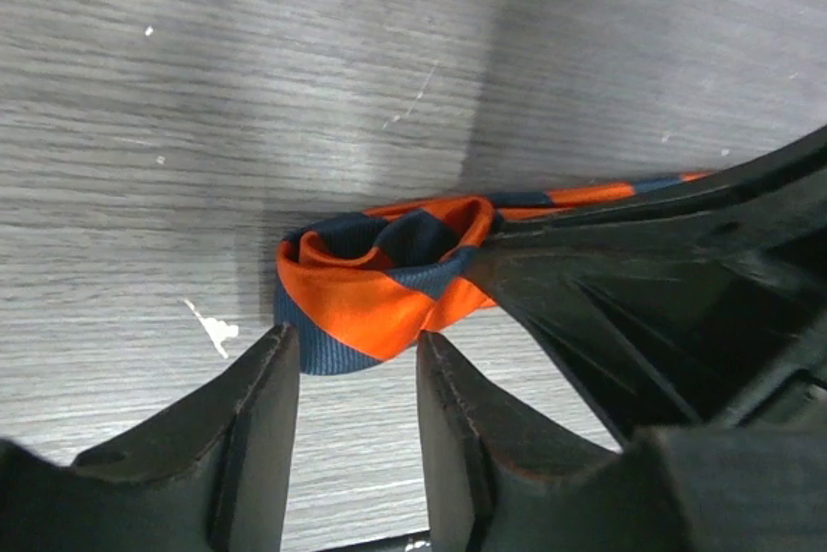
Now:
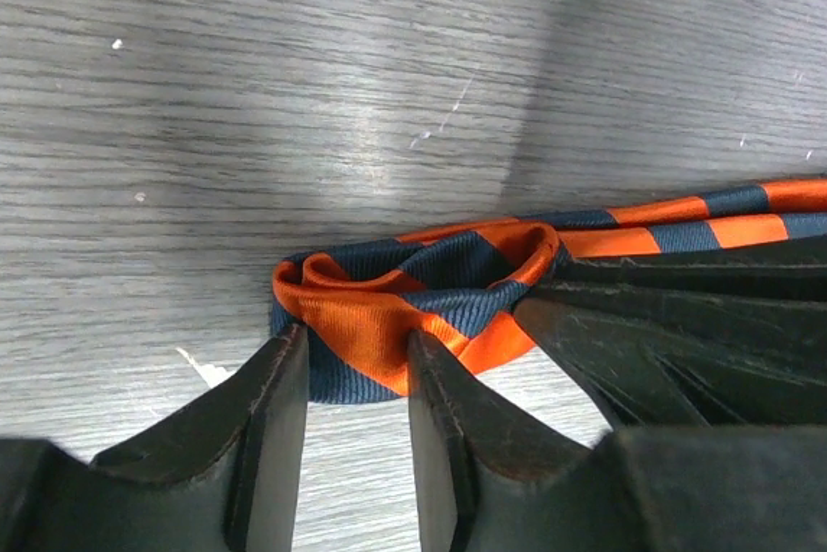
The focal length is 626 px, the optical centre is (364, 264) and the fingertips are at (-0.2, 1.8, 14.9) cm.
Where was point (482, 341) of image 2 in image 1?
[445, 300]
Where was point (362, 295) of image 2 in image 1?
[349, 272]
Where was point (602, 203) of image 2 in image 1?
[545, 186]
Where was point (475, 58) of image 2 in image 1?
[433, 56]
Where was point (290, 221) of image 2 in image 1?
[284, 189]
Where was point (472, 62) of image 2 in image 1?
[431, 59]
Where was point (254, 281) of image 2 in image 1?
[253, 241]
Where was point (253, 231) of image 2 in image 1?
[252, 196]
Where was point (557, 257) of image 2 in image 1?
[495, 221]
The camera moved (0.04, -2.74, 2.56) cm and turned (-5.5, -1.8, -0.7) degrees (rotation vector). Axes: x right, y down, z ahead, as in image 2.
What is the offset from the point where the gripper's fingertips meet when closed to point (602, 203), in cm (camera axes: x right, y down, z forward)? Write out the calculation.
Match in image 1: (545, 186)
Lens distortion: small
Corrected for the turn = (545, 186) rotated by (5.5, 1.8, 0.7) degrees = (571, 125)
Shift in y = 125 - 203 = -78 px
Pixels from centre = 125 - 264 = -139 px
Depth = (focal length × move down - pixels from centre × move ahead) / shift = (626 × (-2.74) - (-139) × 2.56) / (-78) = (-1715.24 - (-355.84)) / (-78) = -1359.4 / (-78) = 17.4 cm
Right of the camera = (x - centre x) × depth / focal length = (602 - 364) × 17.4 / 626 = 6.6 cm
Down from the camera = (y - centre y) × depth / focal length = (203 - 264) × 17.4 / 626 = -1.7 cm
From the fingertips = (right, down, depth) - fingertips = (6.6, -1.7, 17.4) - (-0.2, 1.8, 14.9) = (6.8, -3.5, 2.5) cm
If I closed now, would that point be between the fingertips? no
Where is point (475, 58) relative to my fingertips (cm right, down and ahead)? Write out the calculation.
Match in image 1: (433, 56)
Lens distortion: small
Corrected for the turn = (433, 56) rotated by (5.5, 1.8, 0.7) degrees = (459, -13)
Shift in y = -13 - 58 = -71 px
Pixels from centre = -13 - 264 = -277 px
Depth = (focal length × move down - pixels from centre × move ahead) / shift = (626 × (-2.74) - (-277) × 2.56) / (-71) = (-1715.24 - (-709.12)) / (-71) = -1006.12 / (-71) = 14.2 cm
Right of the camera = (x - centre x) × depth / focal length = (475 - 364) × 14.2 / 626 = 2.5 cm
Down from the camera = (y - centre y) × depth / focal length = (58 - 264) × 14.2 / 626 = -4.7 cm
From the fingertips = (right, down, depth) - fingertips = (2.5, -4.7, 14.2) - (-0.2, 1.8, 14.9) = (2.7, -6.5, -0.7) cm
If I closed now, would that point be between the fingertips? no
